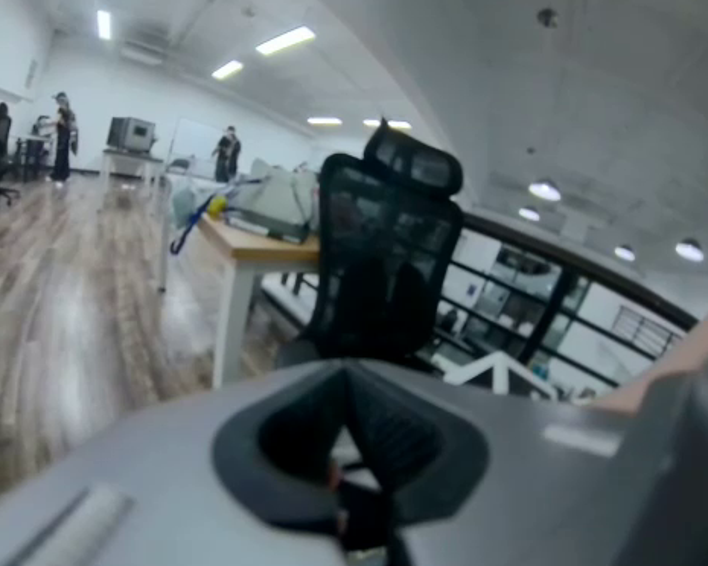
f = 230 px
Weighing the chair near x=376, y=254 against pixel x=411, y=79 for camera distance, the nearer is the chair near x=376, y=254.
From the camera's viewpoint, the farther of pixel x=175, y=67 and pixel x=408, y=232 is pixel x=175, y=67.
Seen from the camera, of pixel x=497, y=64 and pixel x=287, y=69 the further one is pixel x=287, y=69.
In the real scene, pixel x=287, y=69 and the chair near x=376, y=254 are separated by 15.4 ft, point to point.
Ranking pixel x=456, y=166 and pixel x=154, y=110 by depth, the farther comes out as pixel x=154, y=110.
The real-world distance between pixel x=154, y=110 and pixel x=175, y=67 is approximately 3.6 ft.
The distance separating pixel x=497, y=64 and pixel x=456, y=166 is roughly 10.6 ft.
